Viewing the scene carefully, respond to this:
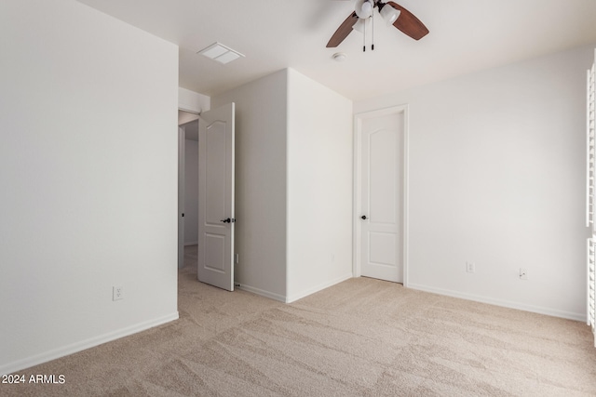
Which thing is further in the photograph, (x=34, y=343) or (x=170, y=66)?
(x=170, y=66)

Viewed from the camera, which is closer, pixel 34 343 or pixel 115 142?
pixel 34 343

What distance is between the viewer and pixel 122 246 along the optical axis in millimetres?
2586

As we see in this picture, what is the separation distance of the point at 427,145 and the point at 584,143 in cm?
146

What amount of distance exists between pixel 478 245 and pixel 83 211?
12.7ft

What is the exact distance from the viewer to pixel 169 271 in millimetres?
2910

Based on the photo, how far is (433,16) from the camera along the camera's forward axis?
250 centimetres

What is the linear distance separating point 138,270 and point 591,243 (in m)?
3.88

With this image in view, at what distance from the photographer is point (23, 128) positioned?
6.86 feet

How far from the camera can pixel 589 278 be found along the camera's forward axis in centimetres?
271

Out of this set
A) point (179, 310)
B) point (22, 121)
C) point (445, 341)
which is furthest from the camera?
point (179, 310)

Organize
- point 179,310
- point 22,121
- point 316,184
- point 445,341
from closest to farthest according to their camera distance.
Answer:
point 22,121, point 445,341, point 179,310, point 316,184

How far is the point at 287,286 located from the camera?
3.47m

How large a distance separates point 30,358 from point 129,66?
228 cm

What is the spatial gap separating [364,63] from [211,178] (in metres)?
2.33

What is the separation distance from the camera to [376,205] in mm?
4520

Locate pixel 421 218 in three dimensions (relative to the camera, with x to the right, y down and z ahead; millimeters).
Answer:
(1566, 260, 3996)

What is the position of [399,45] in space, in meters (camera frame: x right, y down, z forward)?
(0.96, -1.44, 2.96)

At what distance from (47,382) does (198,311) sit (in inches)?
52.4

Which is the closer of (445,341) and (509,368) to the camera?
(509,368)

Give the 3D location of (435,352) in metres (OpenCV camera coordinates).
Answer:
(1.03, 1.16, 2.36)

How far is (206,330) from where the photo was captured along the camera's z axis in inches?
107

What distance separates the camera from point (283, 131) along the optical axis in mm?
3518
